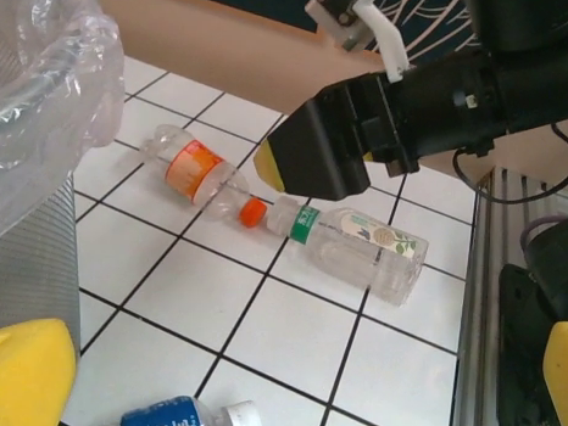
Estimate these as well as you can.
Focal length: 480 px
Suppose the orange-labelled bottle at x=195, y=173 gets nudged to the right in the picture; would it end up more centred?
yes

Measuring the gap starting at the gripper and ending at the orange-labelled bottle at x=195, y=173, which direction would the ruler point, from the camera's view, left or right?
left

